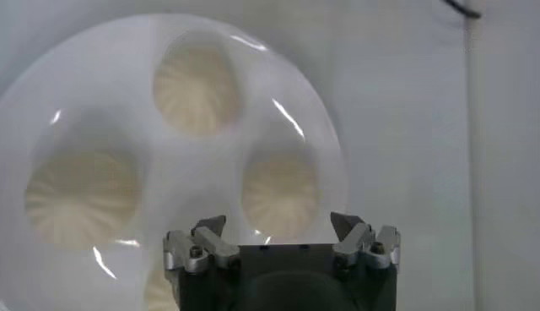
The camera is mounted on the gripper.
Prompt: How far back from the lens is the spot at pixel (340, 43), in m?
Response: Approximately 0.334 m.

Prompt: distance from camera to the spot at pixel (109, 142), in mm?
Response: About 257 mm from the camera.

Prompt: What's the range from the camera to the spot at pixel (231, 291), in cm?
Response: Its depth is about 13.0 cm.

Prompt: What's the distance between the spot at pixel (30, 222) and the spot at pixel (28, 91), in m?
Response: Roughly 0.107 m.

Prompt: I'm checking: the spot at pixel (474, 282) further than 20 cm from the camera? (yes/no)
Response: Yes

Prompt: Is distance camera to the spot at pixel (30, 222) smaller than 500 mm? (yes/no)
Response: Yes

